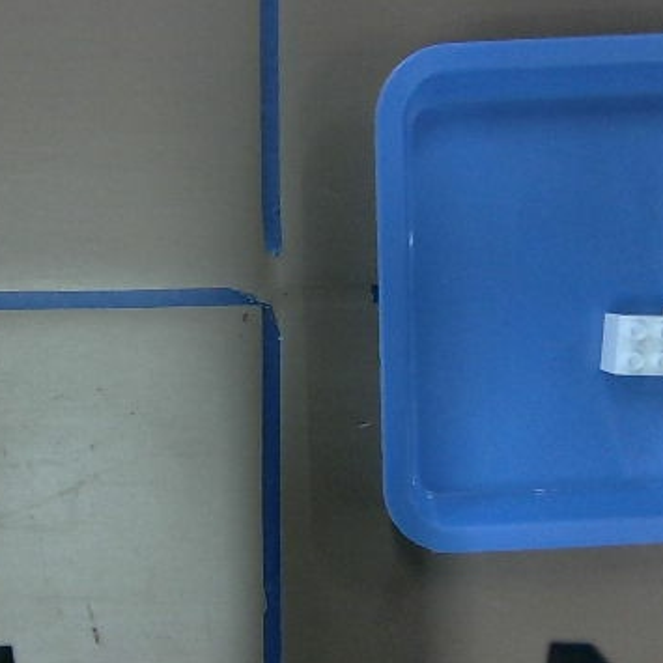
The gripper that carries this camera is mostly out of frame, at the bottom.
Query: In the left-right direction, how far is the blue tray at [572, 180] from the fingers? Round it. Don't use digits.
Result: Right: eighteen centimetres.
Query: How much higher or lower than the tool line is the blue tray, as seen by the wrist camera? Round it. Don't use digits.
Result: Up: eleven centimetres.
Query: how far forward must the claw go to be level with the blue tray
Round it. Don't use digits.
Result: Thirty-three centimetres.
